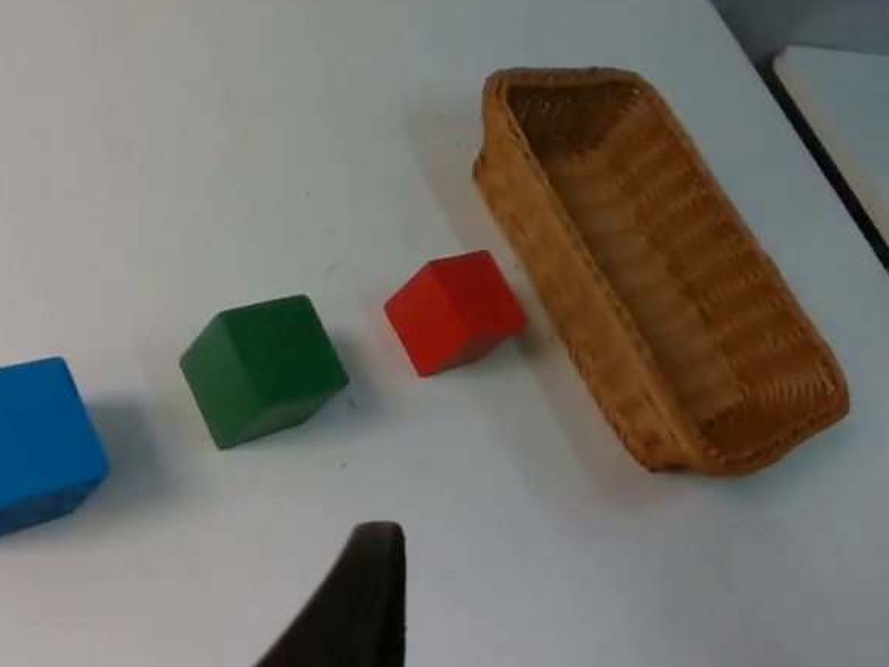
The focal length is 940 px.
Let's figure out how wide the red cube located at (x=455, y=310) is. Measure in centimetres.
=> approx. 6.8 centimetres
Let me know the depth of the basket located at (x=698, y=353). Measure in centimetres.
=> approx. 68.1 centimetres
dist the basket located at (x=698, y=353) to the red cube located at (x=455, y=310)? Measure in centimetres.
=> approx. 25.3 centimetres
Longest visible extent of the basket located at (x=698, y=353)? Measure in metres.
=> approx. 0.296 metres
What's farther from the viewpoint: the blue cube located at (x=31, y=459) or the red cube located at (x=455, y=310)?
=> the red cube
